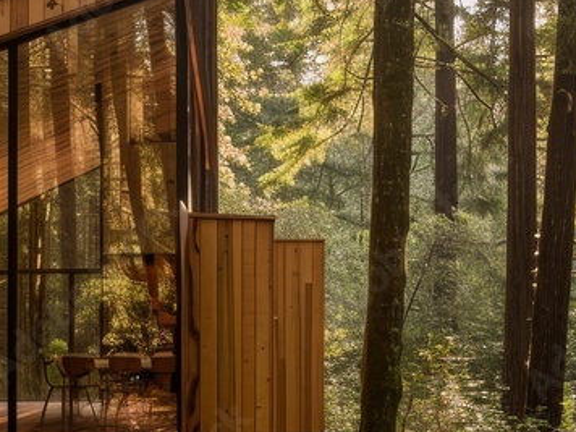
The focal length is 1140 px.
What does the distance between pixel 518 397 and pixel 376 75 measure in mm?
5190

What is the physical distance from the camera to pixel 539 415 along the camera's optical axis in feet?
44.2

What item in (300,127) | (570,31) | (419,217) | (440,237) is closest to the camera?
(570,31)

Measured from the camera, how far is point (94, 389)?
28.5 feet

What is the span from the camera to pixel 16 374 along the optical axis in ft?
27.5

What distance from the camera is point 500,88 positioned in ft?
51.5

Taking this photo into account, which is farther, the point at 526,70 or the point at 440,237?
the point at 440,237

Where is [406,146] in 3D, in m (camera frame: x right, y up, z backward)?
(1.12, 0.66, -10.81)

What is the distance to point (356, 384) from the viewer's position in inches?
696

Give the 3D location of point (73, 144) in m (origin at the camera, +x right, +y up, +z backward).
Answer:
(-1.70, 0.56, -8.92)

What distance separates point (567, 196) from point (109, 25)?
7260mm

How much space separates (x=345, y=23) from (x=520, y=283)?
184 inches

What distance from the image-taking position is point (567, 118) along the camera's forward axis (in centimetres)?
1385

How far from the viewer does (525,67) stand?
582 inches

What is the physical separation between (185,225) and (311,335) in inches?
96.0

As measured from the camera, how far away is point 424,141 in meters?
30.8

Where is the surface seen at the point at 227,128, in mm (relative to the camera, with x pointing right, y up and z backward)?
(-1420, 2034, -26422)

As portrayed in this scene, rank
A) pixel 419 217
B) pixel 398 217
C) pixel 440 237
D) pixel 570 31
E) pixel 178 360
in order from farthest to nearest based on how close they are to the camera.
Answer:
pixel 419 217 → pixel 440 237 → pixel 570 31 → pixel 398 217 → pixel 178 360

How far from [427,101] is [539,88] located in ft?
63.4

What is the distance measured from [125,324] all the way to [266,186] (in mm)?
8950

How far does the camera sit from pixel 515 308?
49.2 feet

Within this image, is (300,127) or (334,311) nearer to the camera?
(300,127)
